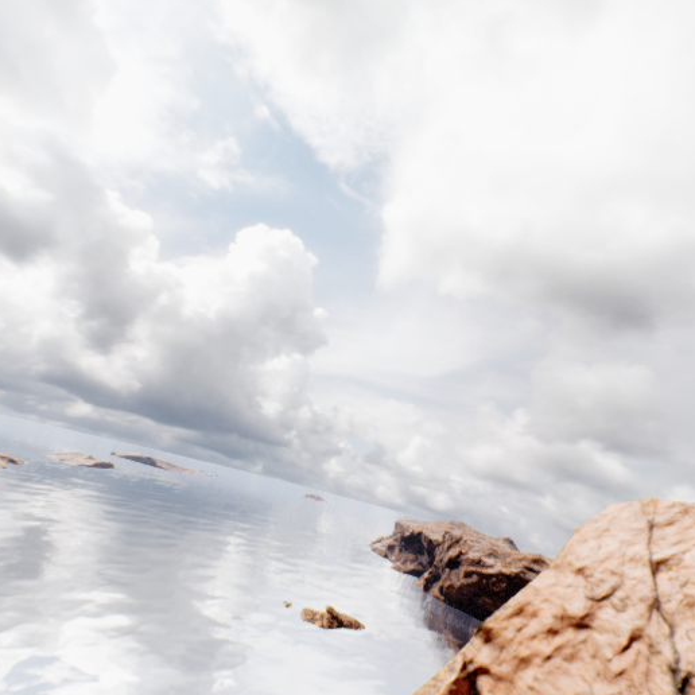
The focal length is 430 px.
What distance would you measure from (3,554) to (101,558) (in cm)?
1384

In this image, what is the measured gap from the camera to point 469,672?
42.4 meters

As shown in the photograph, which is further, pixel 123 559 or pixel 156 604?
pixel 123 559

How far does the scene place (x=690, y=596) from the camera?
109ft

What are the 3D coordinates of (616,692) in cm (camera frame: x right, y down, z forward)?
(2051, 2658, 3271)

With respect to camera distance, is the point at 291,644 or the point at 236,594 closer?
the point at 291,644

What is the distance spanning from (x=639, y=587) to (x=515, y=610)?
481 inches

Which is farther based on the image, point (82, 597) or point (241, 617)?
point (241, 617)

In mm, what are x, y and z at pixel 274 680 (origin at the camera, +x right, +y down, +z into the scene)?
(-7991, 35948, 44895)

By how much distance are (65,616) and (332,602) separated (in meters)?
44.7

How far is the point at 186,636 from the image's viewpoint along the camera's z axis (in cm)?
4991

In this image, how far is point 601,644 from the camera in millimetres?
36410

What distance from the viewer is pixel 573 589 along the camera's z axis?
138 feet

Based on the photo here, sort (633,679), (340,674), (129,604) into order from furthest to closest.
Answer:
1. (129,604)
2. (340,674)
3. (633,679)

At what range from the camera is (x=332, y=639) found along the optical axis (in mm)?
60265

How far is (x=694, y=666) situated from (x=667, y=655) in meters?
2.41

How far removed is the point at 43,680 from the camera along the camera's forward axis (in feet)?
116

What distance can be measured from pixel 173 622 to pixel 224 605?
11351 mm

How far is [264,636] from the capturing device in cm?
5536

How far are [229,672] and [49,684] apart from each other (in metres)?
16.9

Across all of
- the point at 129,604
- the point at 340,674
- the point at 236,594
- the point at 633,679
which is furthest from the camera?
the point at 236,594

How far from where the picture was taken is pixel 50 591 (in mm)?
52498

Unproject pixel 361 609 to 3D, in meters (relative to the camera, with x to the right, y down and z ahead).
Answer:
(2.40, 48.25, 77.48)
